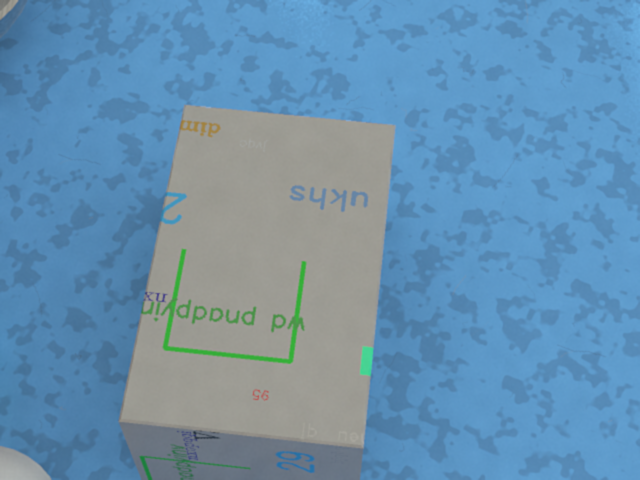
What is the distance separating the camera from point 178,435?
396 mm

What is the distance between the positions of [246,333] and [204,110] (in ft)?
0.310

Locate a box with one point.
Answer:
(261, 300)

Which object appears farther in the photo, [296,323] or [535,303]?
[535,303]

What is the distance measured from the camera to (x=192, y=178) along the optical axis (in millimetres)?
436

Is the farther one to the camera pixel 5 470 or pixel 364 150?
pixel 364 150

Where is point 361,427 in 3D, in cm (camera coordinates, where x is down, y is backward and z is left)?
(6.1, -38.9, -1.4)

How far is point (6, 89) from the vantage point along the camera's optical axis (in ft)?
1.751

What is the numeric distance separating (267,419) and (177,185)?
0.317 feet

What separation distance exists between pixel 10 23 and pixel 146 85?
0.214 feet

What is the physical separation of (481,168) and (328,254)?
4.74 inches

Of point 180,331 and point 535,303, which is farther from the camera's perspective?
point 535,303

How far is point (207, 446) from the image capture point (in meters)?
0.402

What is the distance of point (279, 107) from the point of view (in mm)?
530

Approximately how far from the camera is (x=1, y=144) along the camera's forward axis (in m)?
0.519

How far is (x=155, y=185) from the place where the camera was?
50.9cm

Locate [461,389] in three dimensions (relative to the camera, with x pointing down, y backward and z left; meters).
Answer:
(0.058, -0.464, -0.055)

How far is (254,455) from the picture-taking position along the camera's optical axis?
405 mm
